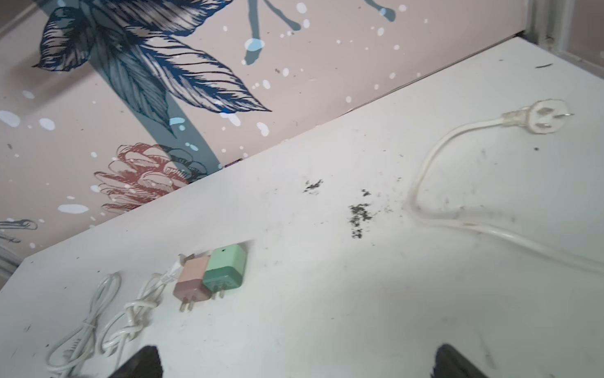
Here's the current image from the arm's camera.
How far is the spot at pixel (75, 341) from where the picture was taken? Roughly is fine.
Its depth is about 36 cm.
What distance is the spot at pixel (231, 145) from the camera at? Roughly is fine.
The spot at pixel (231, 145) sits about 54 cm away.
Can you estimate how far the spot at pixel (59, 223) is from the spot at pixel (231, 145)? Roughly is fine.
Just about 48 cm.
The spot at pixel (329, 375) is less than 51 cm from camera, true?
Yes.
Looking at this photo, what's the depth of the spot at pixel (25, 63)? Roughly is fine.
That's 44 cm.
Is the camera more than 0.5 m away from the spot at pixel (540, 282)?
No.
